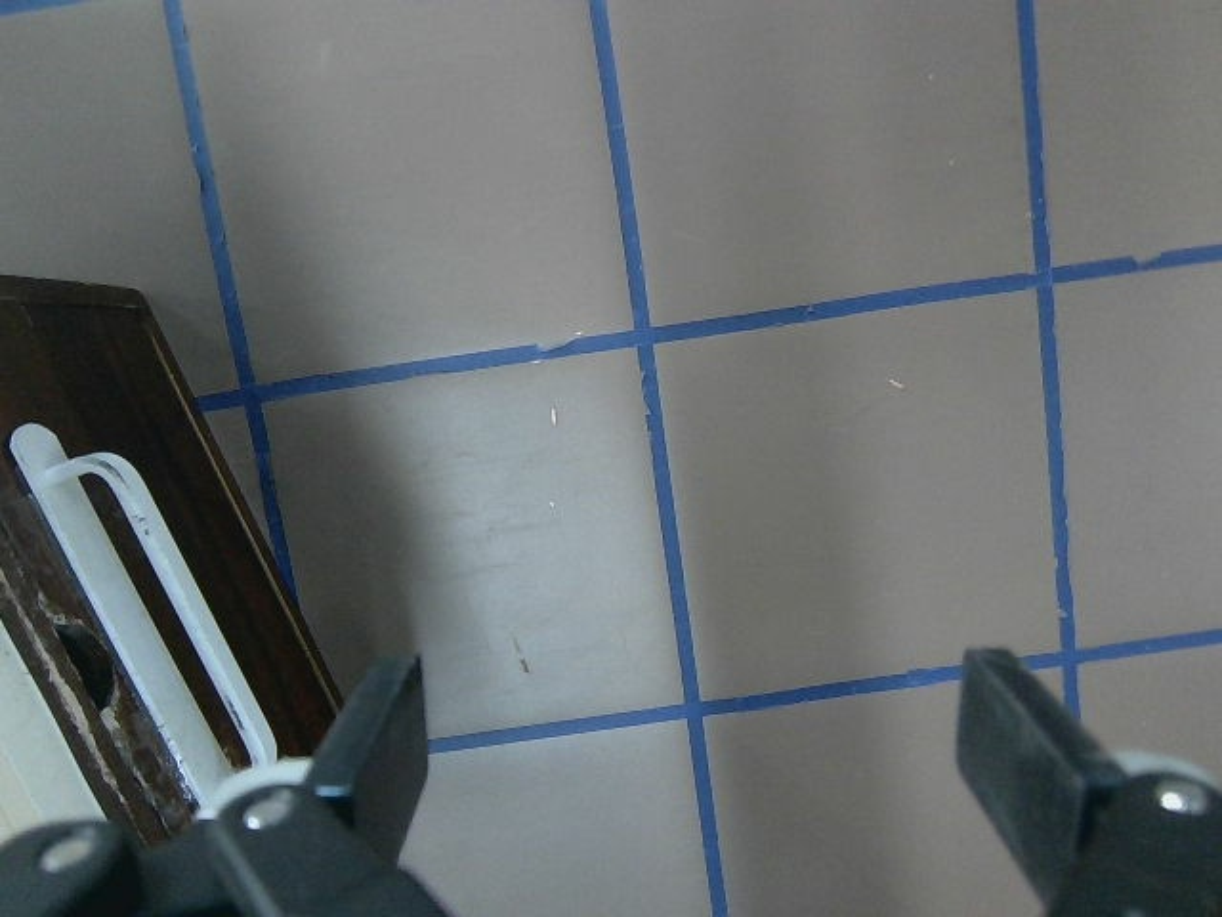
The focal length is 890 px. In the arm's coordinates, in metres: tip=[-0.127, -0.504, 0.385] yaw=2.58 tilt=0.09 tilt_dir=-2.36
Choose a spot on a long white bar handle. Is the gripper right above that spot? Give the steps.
Long white bar handle: pixel (48, 469)
Spot straight below the gripper: (648, 443)
Gap right in the picture ≈ -0.251 m
Gap up in the picture ≈ 0.012 m, ignoring height (the point only appears below the landing spot because of the viewpoint)
Picture right, in the arm's axes = (cos(yaw), sin(yaw)) = (cos(2.58), sin(2.58)) = (-0.846, 0.533)
Picture up, in the arm's axes = (-sin(yaw), cos(yaw)) = (-0.533, -0.846)
Move = gap right × picture right + gap up × picture up = -0.251 × (-0.846, 0.533) + 0.012 × (-0.533, -0.846) = (0.206, -0.144) m
Target = tip + move = (-0.127, -0.504) + (0.206, -0.144) = (0.079, -0.648) m
Length of the move = √(0.206² + (-0.144)²) = 0.251 m
Lined up (within 0.02 m)? 0.251 ≥ 0.02, so no
